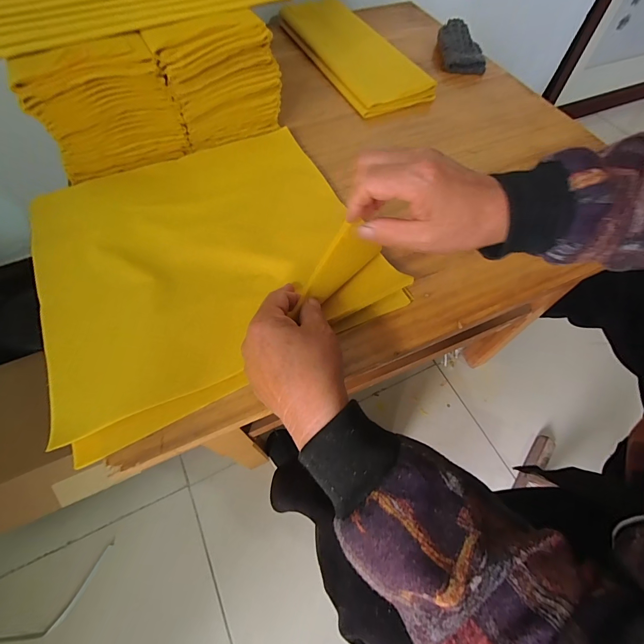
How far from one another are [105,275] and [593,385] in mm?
958

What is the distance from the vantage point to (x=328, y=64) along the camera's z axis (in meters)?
0.529

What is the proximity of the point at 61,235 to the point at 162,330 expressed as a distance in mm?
165

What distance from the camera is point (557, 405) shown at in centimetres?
74.4

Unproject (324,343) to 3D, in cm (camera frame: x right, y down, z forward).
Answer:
(0.2, 1.5, 23.7)

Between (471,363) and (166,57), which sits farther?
(471,363)

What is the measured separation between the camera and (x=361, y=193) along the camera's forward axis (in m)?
0.247

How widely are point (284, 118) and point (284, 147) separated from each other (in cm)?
7.9

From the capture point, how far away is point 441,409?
75.1 cm

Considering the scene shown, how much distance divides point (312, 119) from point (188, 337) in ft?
1.213

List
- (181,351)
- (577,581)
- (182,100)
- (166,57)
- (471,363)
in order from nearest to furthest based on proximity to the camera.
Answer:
1. (577,581)
2. (181,351)
3. (166,57)
4. (182,100)
5. (471,363)

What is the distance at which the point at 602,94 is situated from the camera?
1.247 m

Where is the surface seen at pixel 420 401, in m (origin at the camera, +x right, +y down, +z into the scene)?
(0.222, 0.179, 0.757)

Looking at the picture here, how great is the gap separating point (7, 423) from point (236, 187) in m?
0.653

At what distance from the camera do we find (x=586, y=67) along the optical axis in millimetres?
1125

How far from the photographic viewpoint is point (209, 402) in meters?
0.284

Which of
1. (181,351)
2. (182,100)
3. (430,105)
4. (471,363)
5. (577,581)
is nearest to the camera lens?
(577,581)

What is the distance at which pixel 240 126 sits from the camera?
0.429 m

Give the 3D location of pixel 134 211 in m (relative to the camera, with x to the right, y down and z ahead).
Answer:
(-0.203, -0.120, 0.367)

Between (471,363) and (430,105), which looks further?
(471,363)

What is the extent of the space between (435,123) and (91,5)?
415mm

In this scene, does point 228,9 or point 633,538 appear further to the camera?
point 228,9

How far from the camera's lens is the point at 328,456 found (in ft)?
0.663
